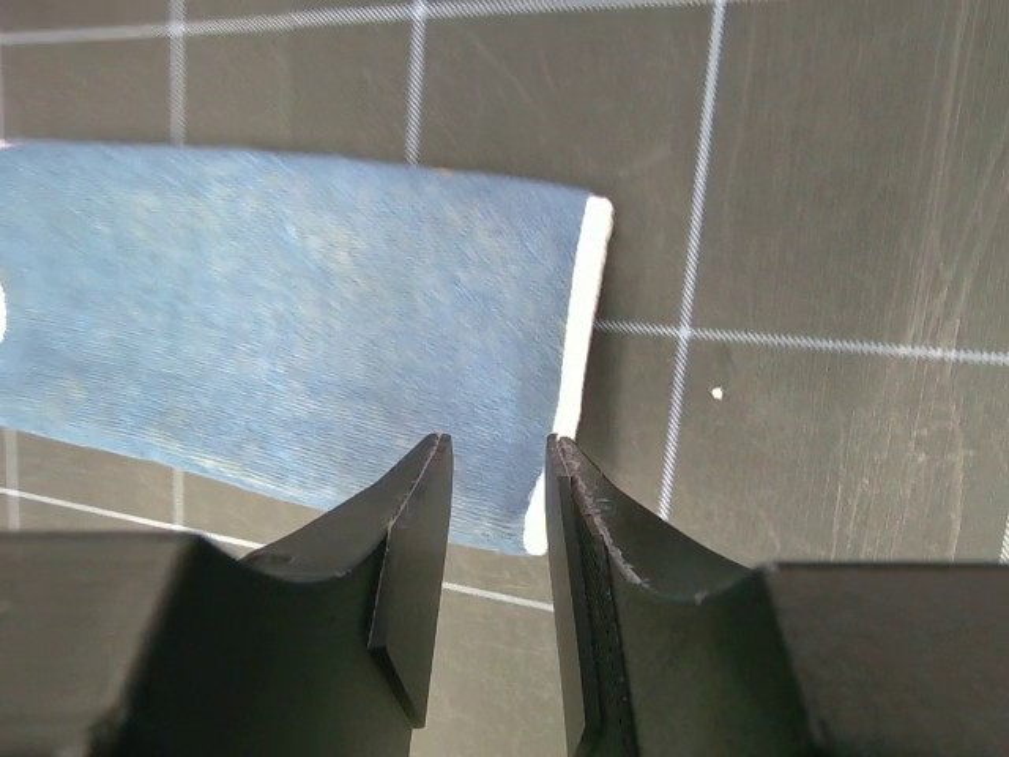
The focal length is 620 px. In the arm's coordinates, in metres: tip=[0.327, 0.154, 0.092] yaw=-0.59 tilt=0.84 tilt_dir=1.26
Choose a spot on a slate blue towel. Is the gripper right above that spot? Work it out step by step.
Slate blue towel: pixel (260, 322)
Going straight down, the gripper lands at: (551, 419)
Gap right in the image ≈ -0.113 m
Gap up in the image ≈ 0.032 m
Image right, in the arm's axes = (cos(yaw), sin(yaw)) = (cos(-0.59), sin(-0.59)) = (0.831, -0.556)
Image up, in the arm's axes = (-sin(yaw), cos(yaw)) = (0.556, 0.831)
Move = gap right × image right + gap up × image up = -0.113 × (0.831, -0.556) + 0.032 × (0.556, 0.831) = (-0.076, 0.089) m
Goal = tip + move = (0.327, 0.154) + (-0.076, 0.089) = (0.251, 0.243) m
Length of the move = √((-0.076)² + 0.089²) = 0.117 m
Lined up (within 0.02 m)? 0.117 ≥ 0.02, so no
